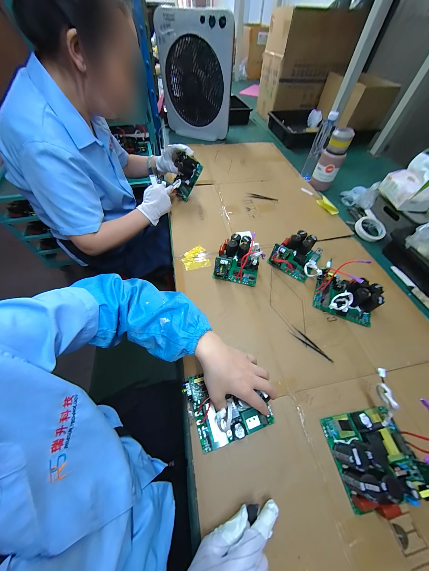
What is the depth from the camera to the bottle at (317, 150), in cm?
77.0
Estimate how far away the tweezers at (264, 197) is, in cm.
75.0
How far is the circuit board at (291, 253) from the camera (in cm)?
54.1
